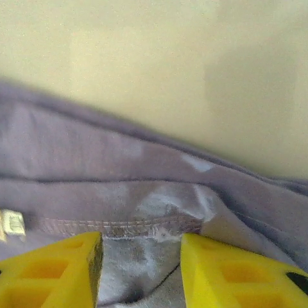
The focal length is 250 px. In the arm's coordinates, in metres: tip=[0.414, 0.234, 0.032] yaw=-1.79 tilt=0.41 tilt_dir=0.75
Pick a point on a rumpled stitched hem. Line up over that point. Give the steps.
Rumpled stitched hem: pixel (127, 226)
Where the gripper would land: (146, 237)
Offset right in the image ≈ -0.007 m
Offset up in the image ≈ 0.004 m
Image right, in the arm's axes = (cos(yaw), sin(yaw)) = (cos(-1.79), sin(-1.79)) = (-0.217, -0.976)
Image up, in the arm's axes = (-sin(yaw), cos(yaw)) = (0.976, -0.217)
Move = offset right · image right + offset up · image up = -0.007 · (-0.217, -0.976) + 0.004 · (0.976, -0.217) = (0.005, 0.006) m
Target = tip + move = (0.414, 0.234) + (0.005, 0.006) = (0.419, 0.240) m
Length of the move = √(0.005² + 0.006²) = 0.008 m
Lined up already (within 0.02 m)? 0.008 < 0.02, so yes
